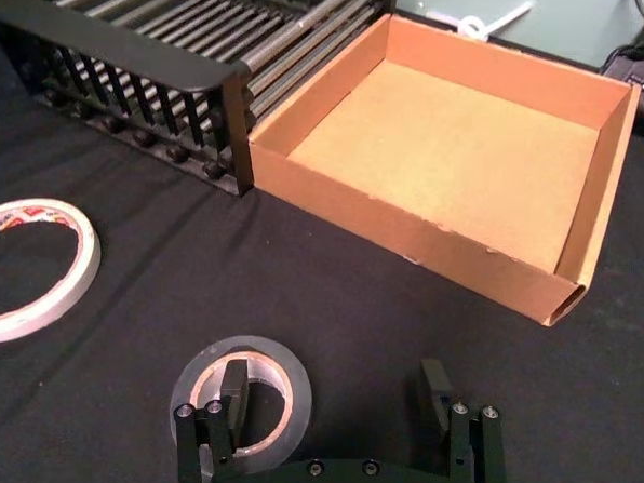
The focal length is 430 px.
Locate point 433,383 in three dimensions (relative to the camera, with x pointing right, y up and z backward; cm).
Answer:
(4.4, -5.5, -16.6)

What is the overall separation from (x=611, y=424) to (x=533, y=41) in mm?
358

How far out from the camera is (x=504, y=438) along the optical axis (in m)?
0.191

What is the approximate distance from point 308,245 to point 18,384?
0.532ft

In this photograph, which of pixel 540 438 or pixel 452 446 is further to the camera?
pixel 540 438

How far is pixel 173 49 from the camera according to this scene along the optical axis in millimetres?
227

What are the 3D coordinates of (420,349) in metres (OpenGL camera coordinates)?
(0.050, -0.055, -0.217)

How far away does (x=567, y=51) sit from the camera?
1.309ft

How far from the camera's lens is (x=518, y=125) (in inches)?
13.20

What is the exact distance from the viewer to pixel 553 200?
285 mm

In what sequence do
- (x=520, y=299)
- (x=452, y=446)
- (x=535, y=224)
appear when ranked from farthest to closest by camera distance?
(x=535, y=224) → (x=520, y=299) → (x=452, y=446)

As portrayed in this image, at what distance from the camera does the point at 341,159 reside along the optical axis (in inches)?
12.11

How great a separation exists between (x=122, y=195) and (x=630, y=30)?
429 mm

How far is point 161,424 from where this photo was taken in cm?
19.1

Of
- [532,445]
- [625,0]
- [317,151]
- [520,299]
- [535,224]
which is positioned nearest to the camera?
[532,445]

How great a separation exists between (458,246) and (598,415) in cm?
10.1

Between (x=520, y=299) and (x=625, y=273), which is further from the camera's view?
(x=625, y=273)

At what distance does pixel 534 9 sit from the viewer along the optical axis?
0.392 meters

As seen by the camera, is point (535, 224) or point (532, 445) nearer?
point (532, 445)

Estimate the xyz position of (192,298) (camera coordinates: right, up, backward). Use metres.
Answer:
(-0.071, -0.031, -0.232)

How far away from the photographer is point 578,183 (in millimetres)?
296

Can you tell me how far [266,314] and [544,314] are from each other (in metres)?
0.146
